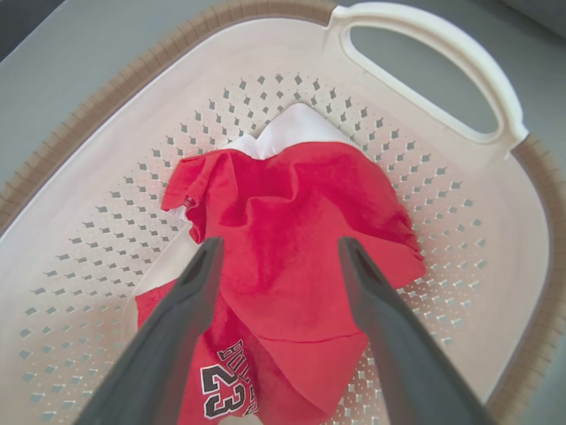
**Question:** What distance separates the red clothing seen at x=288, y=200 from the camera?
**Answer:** Close to 183 mm.

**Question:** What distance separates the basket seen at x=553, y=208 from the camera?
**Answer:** Close to 114 mm.

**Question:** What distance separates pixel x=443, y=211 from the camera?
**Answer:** Close to 170 mm.

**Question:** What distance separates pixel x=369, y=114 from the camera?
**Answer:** Close to 167 mm.

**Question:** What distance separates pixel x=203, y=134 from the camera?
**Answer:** Close to 210 mm.

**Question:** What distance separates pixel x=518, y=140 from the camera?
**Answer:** Close to 117 mm.

